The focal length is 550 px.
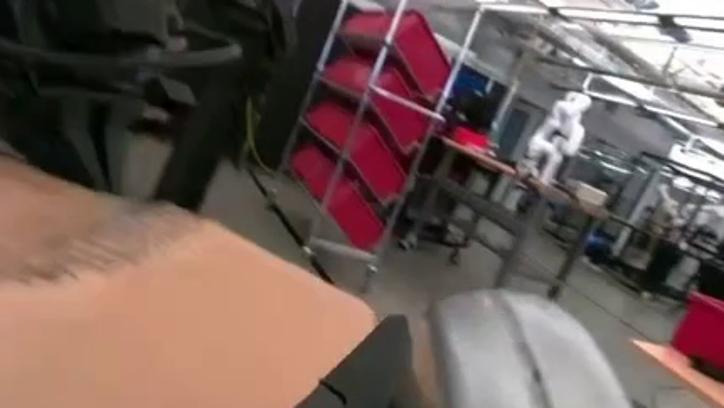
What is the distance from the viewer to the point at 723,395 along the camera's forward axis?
1449 millimetres

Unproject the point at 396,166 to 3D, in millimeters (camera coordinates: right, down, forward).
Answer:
(200, -211, 3118)

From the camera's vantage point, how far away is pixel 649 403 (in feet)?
10.63

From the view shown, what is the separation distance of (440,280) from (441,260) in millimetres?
574

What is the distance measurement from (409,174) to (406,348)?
309.8 centimetres

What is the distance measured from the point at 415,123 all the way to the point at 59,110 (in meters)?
2.73

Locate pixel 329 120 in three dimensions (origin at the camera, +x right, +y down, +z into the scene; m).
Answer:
(-0.201, -0.517, 3.487)

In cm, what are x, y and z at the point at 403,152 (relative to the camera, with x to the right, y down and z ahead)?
(23.5, -28.3, 307.7)

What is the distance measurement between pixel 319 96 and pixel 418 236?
1459 mm

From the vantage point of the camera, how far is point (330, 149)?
3.22 meters

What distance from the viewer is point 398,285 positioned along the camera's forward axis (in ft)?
11.58

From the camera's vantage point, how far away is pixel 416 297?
11.230 feet

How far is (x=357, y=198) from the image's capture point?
312.5 centimetres

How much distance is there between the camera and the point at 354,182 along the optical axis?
3110mm

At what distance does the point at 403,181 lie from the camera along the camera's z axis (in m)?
3.16

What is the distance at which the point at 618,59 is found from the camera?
5.47 metres

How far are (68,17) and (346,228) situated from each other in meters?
2.83

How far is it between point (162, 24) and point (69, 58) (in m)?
0.06
